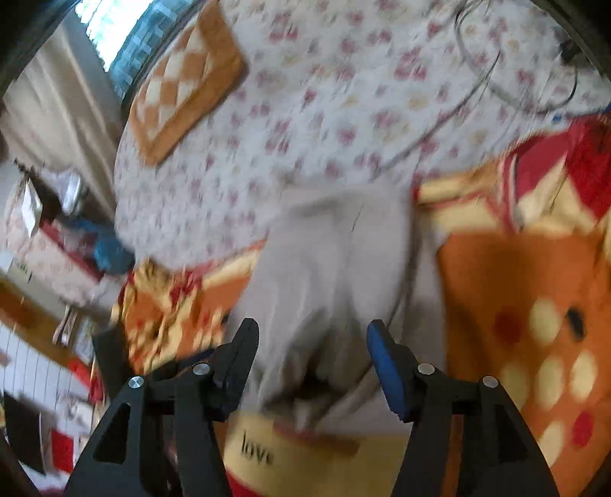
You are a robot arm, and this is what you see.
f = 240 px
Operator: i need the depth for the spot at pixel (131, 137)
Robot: From the viewpoint of this photo, the spot at pixel (131, 137) is 0.468 metres away.
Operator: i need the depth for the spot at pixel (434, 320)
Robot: From the viewpoint of this photo, the spot at pixel (434, 320) is 0.170 metres away.
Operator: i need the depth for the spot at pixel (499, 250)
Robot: From the viewpoint of this photo, the spot at pixel (499, 250) is 0.184 metres away.
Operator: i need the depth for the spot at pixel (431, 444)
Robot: From the viewpoint of this photo, the spot at pixel (431, 444) is 0.043 metres away.
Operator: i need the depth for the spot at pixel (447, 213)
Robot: From the viewpoint of this photo, the spot at pixel (447, 213) is 0.258 metres away.
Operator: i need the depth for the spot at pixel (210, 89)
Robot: From the viewpoint of this photo, the spot at pixel (210, 89) is 0.331 metres away.
